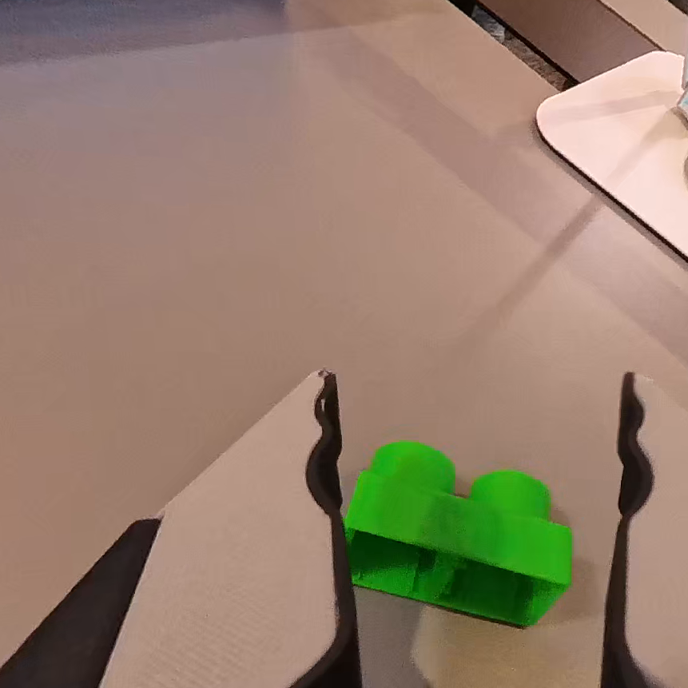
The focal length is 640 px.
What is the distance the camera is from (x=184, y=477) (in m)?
0.20

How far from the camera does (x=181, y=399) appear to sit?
22.1 centimetres

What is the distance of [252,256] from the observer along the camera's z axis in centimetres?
26.3

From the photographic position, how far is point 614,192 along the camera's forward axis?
0.31 metres

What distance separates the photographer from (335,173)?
29.9 cm

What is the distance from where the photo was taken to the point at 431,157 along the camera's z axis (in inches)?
12.42

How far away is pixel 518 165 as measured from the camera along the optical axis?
322mm

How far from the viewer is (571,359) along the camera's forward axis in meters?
0.25

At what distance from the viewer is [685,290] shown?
0.28 meters
